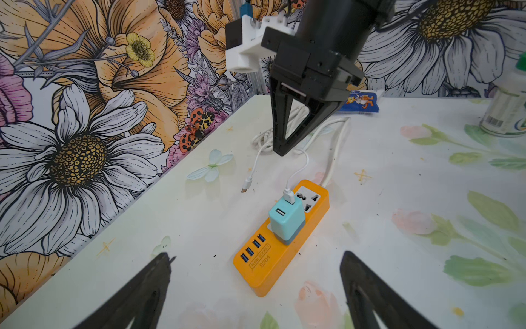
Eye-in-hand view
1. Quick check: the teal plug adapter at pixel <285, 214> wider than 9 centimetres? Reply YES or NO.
NO
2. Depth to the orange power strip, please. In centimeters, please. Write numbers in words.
Twenty-three centimetres
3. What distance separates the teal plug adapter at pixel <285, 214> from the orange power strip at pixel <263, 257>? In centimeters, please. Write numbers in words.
Six centimetres
